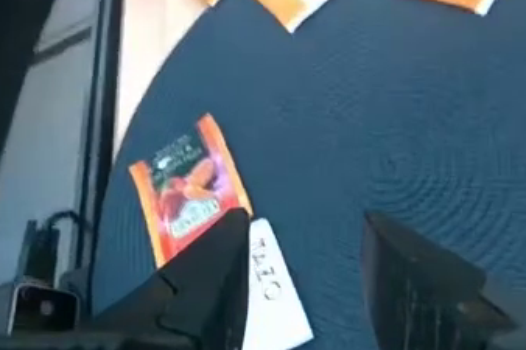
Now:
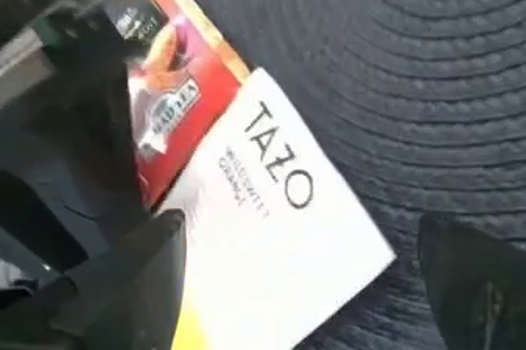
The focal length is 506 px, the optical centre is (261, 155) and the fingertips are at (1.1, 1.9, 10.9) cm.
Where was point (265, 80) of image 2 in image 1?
[266, 226]
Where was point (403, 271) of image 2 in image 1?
[318, 344]
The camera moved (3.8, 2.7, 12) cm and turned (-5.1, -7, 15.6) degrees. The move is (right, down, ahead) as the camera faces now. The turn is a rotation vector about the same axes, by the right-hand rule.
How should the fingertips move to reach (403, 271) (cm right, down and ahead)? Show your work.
In image 1: (318, 344)
Lens distortion: small, but there's too little parallax to triangulate reliably
Estimated depth ~ 10.9 cm
Right of the camera = (x - centre x) * depth / focal length = (403 - 261) * 10.9 / 506 = 3.1 cm
Down from the camera = (y - centre y) * depth / focal length = (271 - 155) * 10.9 / 506 = 2.5 cm
Offset = (right, down, depth) - fingertips = (3.1, 2.5, 10.9) - (1.1, 1.9, 10.9) = (2.0, 0.6, 0.0) cm
Between the fingers? maybe
